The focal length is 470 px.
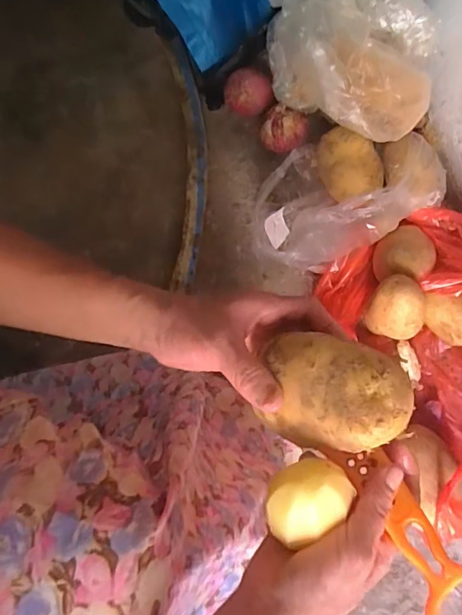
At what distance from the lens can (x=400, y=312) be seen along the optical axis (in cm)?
56.8

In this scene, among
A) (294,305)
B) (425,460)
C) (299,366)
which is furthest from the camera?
(425,460)

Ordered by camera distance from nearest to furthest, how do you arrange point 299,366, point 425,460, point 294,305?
point 299,366
point 294,305
point 425,460

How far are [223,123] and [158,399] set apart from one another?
0.43 metres

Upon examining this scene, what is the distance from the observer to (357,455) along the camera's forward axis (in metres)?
0.36

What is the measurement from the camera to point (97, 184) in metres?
0.75

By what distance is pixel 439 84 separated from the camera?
0.62 m

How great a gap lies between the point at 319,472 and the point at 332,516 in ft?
0.09

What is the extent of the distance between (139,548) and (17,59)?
0.81m

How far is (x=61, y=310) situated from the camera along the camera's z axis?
38.0cm

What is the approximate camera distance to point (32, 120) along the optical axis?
760 mm

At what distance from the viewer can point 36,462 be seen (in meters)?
0.36

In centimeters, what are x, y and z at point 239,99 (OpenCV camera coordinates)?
(1.6, -32.7, 68.8)

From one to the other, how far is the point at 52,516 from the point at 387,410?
0.22 metres

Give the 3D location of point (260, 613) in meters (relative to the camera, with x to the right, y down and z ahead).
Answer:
(0.023, 0.178, 0.314)

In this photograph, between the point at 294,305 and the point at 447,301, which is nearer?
the point at 294,305

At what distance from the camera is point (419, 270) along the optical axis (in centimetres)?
58.0

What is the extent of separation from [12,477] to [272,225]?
0.44 m

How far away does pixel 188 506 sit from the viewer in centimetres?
42.2

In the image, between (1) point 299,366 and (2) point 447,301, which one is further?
(2) point 447,301

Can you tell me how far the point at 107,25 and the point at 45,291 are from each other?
1.854 ft

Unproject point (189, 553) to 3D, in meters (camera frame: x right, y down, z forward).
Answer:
(-0.024, 0.171, 0.378)

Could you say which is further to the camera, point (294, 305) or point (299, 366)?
point (294, 305)
